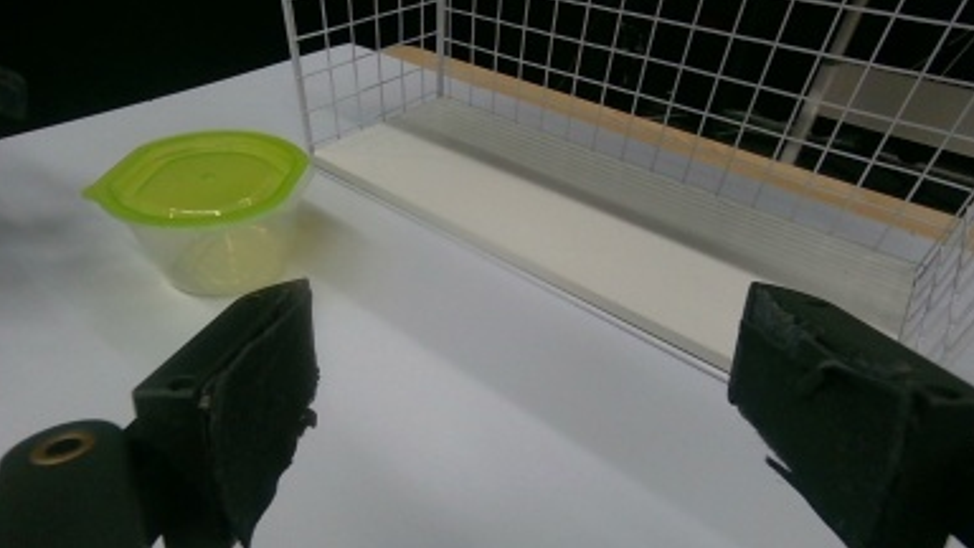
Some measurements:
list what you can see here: A clear tub with a green lid, a white wire rack, a white tabletop and two dark gripper fingers.
How much jaw opening does the container near x=204, y=206 require, in inches? A rough figure will do. Write numbers in words. four inches
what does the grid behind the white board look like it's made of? White-coated metal wire
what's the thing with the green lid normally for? It's normally used for storing food.
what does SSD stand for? Solid-state drive
